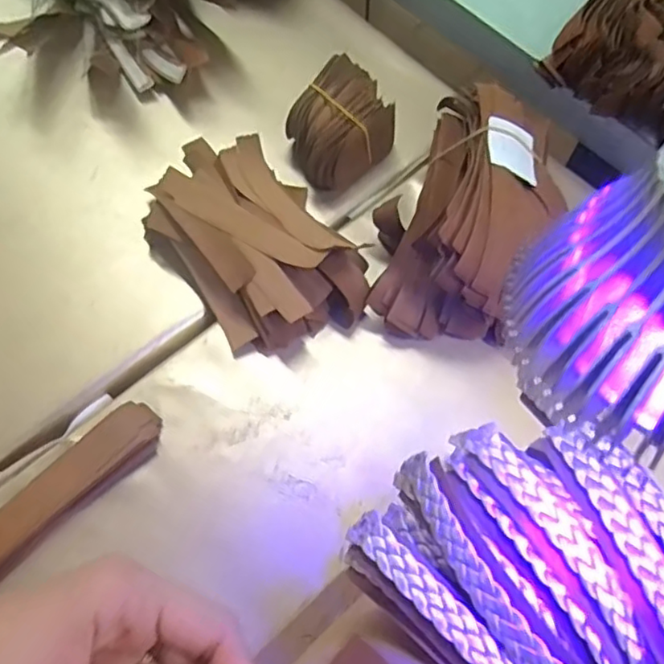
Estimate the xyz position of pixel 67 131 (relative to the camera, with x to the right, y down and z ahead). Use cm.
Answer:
(-19.0, -14.4, 45.7)

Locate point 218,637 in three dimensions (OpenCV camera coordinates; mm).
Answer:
(-37, 99, 205)

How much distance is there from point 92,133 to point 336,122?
179 millimetres

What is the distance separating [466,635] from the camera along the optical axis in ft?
0.727

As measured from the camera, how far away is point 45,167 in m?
0.439

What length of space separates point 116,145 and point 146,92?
0.049 meters

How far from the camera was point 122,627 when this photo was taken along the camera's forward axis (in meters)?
0.200

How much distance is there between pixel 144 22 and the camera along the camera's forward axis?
466 millimetres

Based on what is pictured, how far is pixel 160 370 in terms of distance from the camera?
0.380 m

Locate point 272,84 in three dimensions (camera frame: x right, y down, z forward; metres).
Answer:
(-0.047, -0.195, 0.502)

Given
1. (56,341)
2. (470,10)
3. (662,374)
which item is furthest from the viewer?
(470,10)

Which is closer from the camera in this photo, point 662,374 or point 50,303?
point 662,374

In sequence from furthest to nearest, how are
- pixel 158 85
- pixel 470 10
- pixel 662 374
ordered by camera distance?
1. pixel 470 10
2. pixel 158 85
3. pixel 662 374

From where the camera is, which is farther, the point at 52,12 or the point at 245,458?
the point at 52,12

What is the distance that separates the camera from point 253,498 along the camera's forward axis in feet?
1.160

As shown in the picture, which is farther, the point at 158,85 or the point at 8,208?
the point at 158,85

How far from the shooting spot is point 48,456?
0.349 meters

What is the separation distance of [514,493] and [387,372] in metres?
0.162

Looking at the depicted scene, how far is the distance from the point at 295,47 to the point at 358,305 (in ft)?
0.834

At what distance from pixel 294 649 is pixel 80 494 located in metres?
0.137

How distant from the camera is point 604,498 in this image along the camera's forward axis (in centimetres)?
24.1

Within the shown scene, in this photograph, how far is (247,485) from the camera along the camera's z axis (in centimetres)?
35.6

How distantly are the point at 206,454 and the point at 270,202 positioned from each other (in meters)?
0.160
